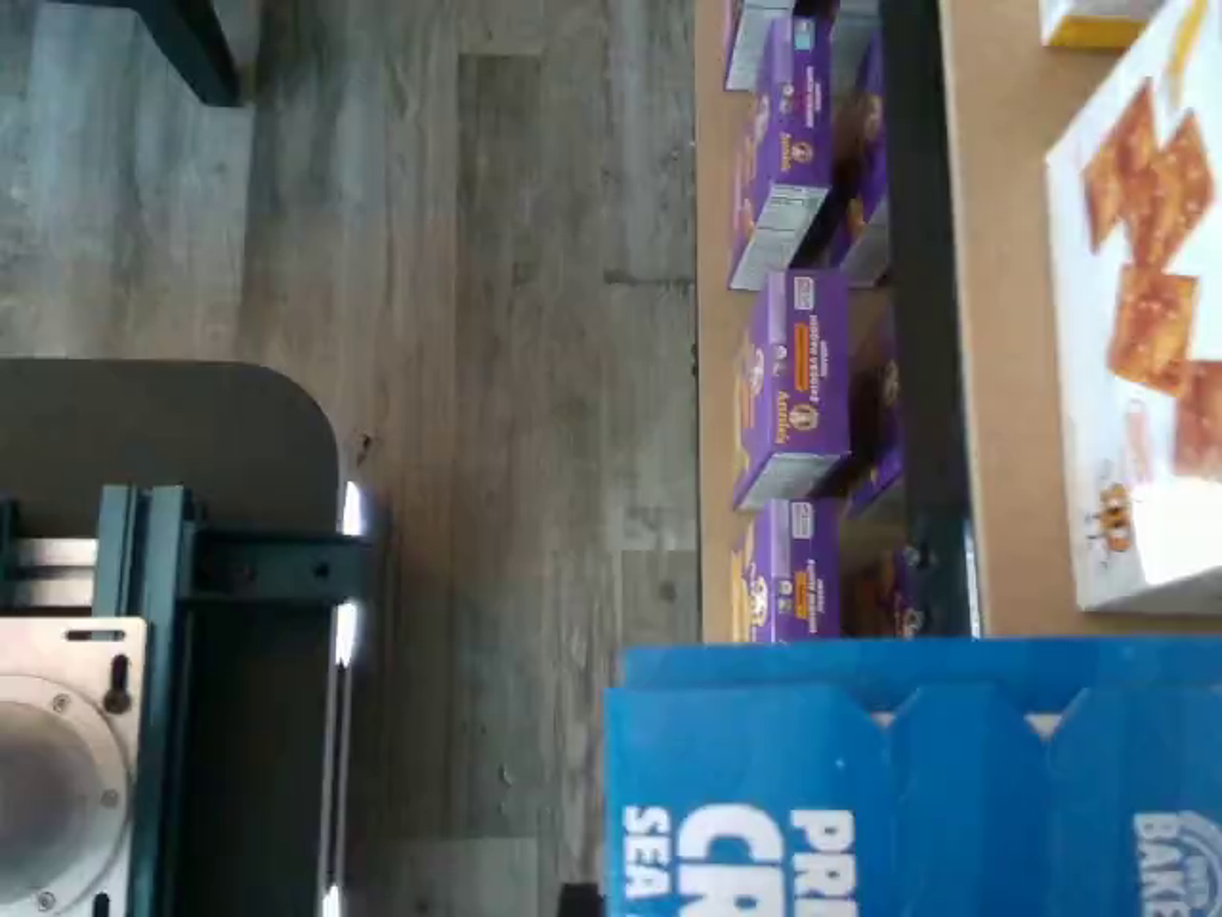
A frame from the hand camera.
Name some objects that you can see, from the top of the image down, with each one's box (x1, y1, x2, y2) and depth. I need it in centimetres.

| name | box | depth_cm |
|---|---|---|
| white and yellow box | [1046, 0, 1222, 613] | 29.0 |
| purple snack box | [727, 15, 832, 290] | 84.9 |
| purple snack box | [831, 32, 890, 287] | 96.2 |
| purple snack box | [733, 271, 850, 510] | 80.8 |
| purple snack box | [733, 501, 840, 644] | 77.4 |
| purple snack box | [844, 550, 924, 638] | 87.3 |

